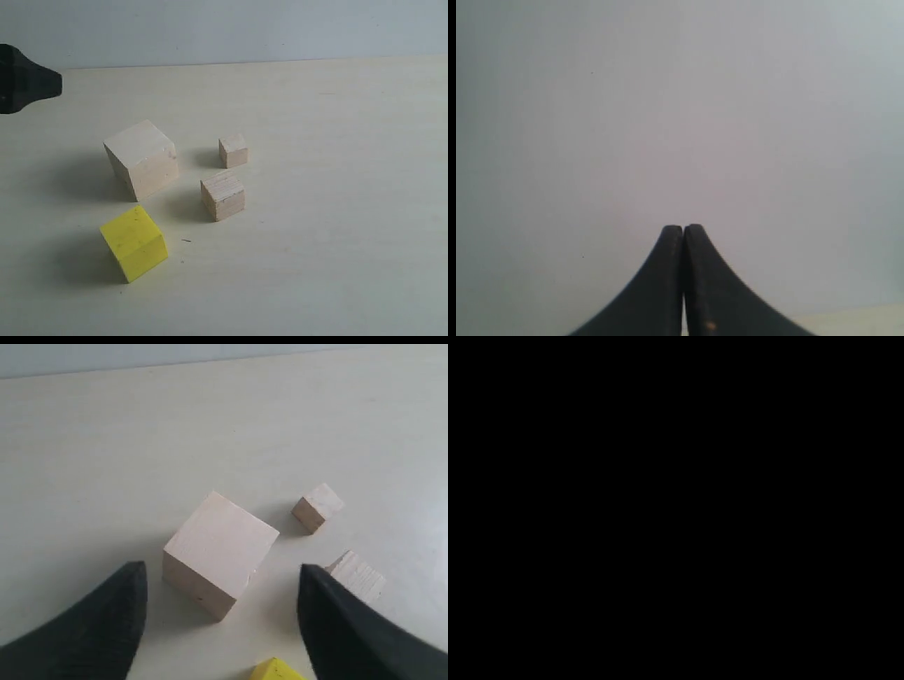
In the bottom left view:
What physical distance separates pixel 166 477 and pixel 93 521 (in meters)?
0.10

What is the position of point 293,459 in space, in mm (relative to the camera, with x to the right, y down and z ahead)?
(100, -52, 490)

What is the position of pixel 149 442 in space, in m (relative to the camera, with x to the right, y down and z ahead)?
(-0.098, -0.073, 0.463)

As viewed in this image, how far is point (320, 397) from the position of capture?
574 millimetres

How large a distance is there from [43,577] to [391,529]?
413 millimetres

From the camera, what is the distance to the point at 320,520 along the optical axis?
39.9cm

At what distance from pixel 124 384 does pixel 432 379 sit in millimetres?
563

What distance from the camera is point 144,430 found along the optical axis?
1.551 feet

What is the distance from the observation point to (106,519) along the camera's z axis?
39.2cm

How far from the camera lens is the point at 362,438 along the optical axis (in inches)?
21.08

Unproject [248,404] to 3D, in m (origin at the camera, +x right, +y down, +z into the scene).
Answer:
(0.041, -0.143, 0.536)

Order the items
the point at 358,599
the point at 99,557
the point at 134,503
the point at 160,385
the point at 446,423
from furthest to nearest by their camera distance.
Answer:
the point at 446,423 → the point at 160,385 → the point at 134,503 → the point at 99,557 → the point at 358,599

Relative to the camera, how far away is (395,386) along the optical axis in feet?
2.05

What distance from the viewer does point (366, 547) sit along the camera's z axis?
1.415 feet

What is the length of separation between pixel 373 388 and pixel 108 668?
0.65 metres

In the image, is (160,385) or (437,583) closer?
(437,583)

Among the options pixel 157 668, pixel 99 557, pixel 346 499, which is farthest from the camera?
pixel 346 499

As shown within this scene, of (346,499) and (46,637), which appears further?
(346,499)

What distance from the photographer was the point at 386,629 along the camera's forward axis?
0.08 m

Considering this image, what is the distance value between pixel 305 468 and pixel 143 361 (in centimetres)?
29.7

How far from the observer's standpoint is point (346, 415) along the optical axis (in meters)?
0.56

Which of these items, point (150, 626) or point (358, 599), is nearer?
point (358, 599)

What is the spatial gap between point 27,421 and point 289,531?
0.36 meters
